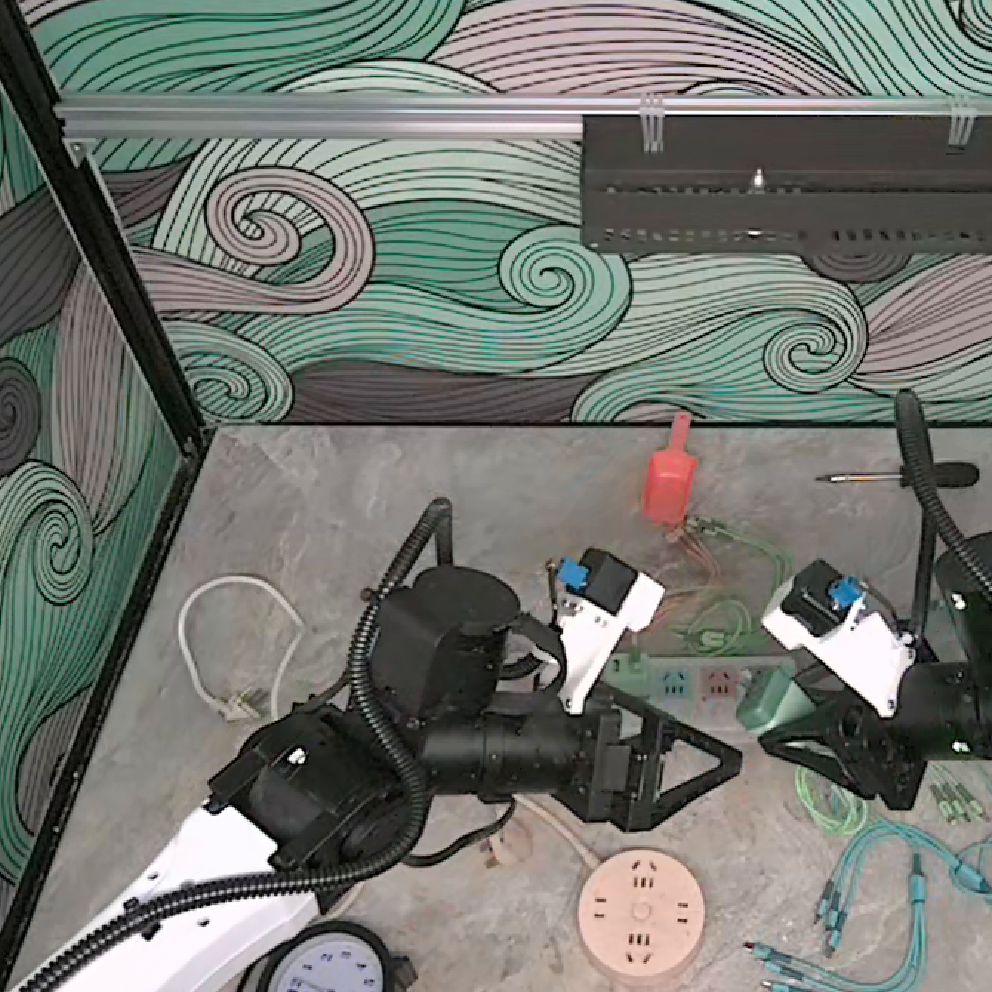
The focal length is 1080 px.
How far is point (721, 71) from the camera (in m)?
0.955
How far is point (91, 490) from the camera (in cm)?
107.8
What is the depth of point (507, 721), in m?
0.593
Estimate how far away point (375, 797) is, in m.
0.510
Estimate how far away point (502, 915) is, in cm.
88.2
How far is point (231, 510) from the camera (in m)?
1.161
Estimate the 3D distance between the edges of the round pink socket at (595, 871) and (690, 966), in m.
0.106
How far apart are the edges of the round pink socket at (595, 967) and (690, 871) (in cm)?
10.4
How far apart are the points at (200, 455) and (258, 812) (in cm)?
82.4
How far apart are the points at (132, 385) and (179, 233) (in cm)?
18.6
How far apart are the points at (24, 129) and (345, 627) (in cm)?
53.1
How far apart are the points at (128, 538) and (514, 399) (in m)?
0.440
